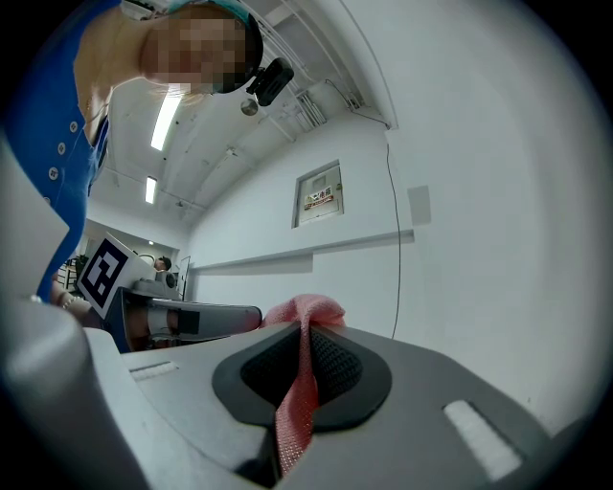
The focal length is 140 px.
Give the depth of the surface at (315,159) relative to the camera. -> 50.6 inches.
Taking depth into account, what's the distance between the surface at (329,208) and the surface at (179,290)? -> 155.2 inches.
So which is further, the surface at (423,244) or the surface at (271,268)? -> The surface at (271,268).
